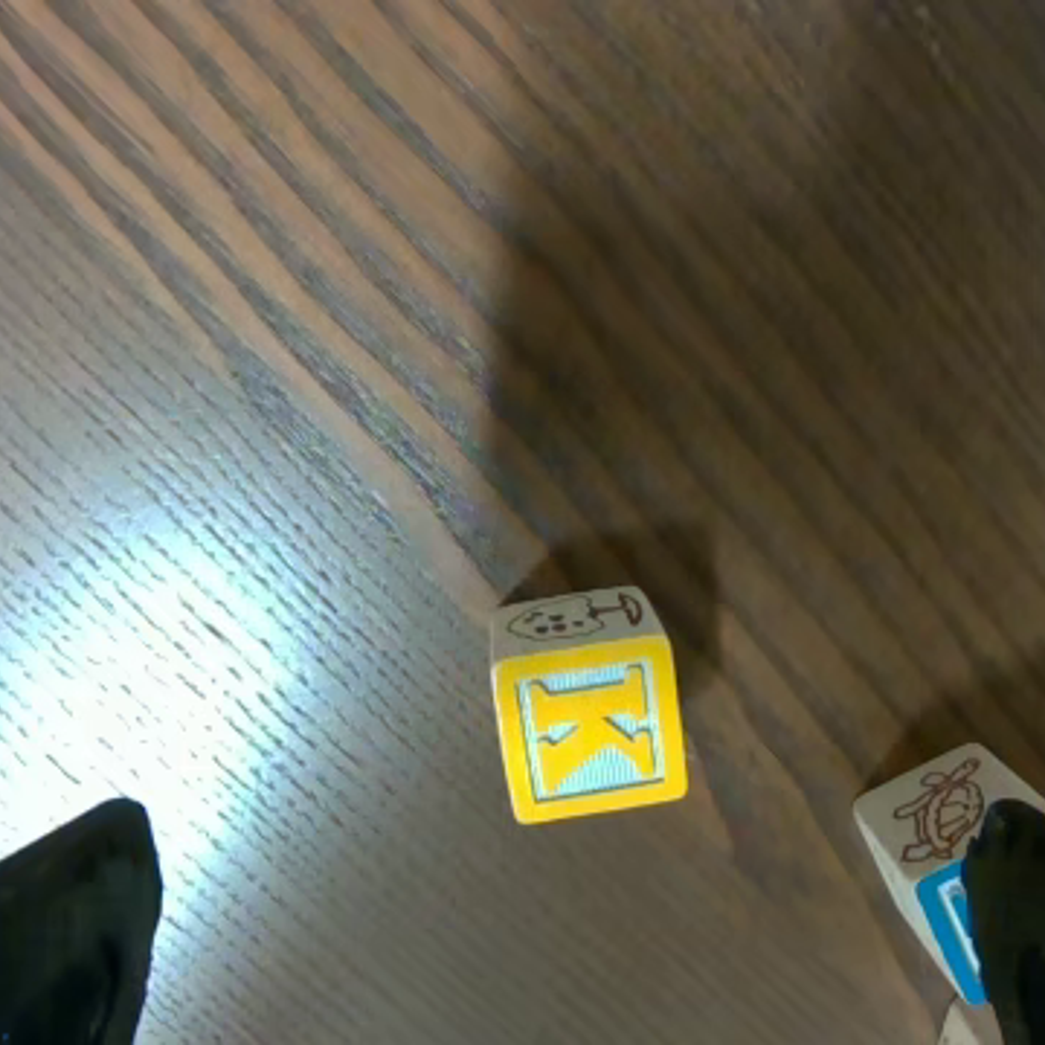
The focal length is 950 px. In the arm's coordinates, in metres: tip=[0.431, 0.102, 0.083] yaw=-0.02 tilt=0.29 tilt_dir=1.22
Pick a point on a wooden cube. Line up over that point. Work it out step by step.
Wooden cube: at (584, 677)
Spot straight below the gripper: (514, 666)
Error right in the image ≈ 0.011 m
Error up in the image ≈ -0.002 m
Image right, in the arm's axes = (cos(yaw), sin(yaw)) = (cos(-0.02), sin(-0.02)) = (1.000, -0.020)
Image up, in the arm's axes = (-sin(yaw), cos(yaw)) = (0.020, 1.000)
Move = error right × image right + error up × image up = 0.011 × (1.000, -0.020) + (-0.002) × (0.020, 1.000) = (0.011, -0.002) m
Goal = tip + move = (0.431, 0.102) + (0.011, -0.002) = (0.442, 0.100) m
Length of the move = √(0.011² + (-0.002)²) = 0.011 m
Lined up already (within 0.02 m)? 0.011 < 0.02, so yes
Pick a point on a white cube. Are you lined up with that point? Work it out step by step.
White cube: at (918, 814)
Spot straight below the gripper: (514, 666)
Error right in the image ≈ 0.080 m
Error up in the image ≈ -0.037 m
Image right, in the arm's axes = (cos(yaw), sin(yaw)) = (cos(-0.02), sin(-0.02)) = (1.000, -0.020)
Image up, in the arm's axes = (-sin(yaw), cos(yaw)) = (0.020, 1.000)
Move = error right × image right + error up × image up = 0.080 × (1.000, -0.020) + (-0.037) × (0.020, 1.000) = (0.079, -0.039) m
Goal = tip + move = (0.431, 0.102) + (0.079, -0.039) = (0.510, 0.063) m
Length of the move = √(0.079² + (-0.039)²) = 0.088 m
Lined up (within 0.02 m)? 0.088 ≥ 0.02, so no
